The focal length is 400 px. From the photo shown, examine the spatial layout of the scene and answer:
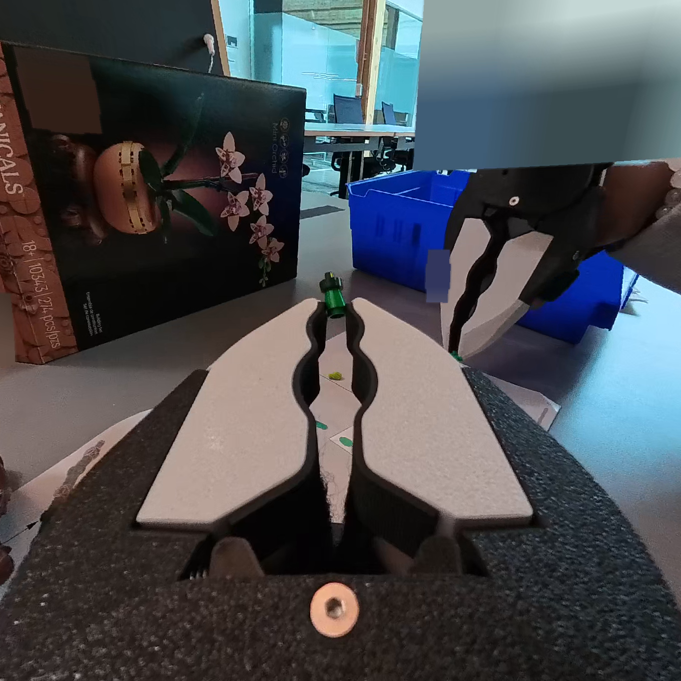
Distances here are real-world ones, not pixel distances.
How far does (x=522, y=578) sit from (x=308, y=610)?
0.03 meters

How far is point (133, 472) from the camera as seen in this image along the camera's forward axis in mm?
72

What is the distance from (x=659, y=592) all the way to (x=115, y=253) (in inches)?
12.79

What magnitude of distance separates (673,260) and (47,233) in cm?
39.9

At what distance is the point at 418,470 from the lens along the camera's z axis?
0.07 m

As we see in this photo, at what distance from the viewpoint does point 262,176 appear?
14.35 inches

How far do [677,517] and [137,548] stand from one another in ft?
0.86

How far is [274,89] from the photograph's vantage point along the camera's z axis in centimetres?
33.9

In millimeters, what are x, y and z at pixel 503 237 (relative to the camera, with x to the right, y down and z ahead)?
(108, -71, 270)

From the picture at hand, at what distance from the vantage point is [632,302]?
483mm

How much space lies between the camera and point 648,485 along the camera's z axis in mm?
232

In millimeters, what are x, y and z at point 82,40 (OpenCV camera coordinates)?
(-214, -249, 321)

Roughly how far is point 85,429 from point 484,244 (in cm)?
26.7

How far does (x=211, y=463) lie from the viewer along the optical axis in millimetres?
73

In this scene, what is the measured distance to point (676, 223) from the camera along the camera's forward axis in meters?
0.25

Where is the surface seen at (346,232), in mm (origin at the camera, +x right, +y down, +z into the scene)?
(8, -183, 664)

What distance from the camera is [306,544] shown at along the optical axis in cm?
17.9

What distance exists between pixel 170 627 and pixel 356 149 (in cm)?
317.5
